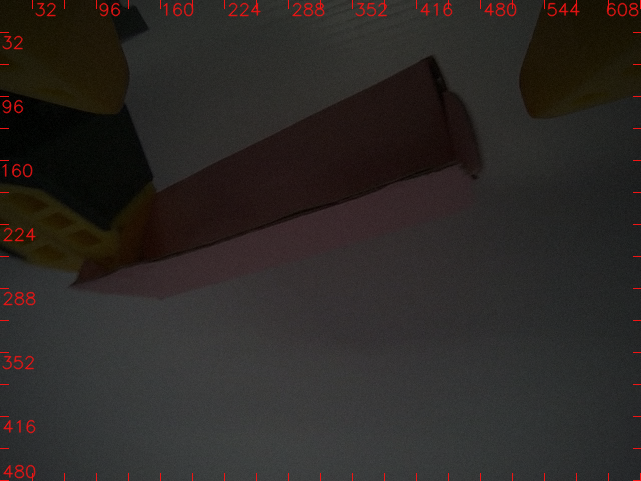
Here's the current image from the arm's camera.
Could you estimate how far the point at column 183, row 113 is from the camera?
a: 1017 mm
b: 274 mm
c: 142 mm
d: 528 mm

b

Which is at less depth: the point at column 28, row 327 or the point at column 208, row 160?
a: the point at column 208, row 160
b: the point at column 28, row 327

a

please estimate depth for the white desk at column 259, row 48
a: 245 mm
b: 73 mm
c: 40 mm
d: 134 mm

a

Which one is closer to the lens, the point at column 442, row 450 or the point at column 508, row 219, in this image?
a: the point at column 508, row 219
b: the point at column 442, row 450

a

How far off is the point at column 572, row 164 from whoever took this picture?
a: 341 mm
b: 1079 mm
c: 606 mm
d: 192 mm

d

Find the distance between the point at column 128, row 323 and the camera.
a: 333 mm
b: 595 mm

a

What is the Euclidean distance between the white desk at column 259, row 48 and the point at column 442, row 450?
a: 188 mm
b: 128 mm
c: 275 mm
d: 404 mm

c

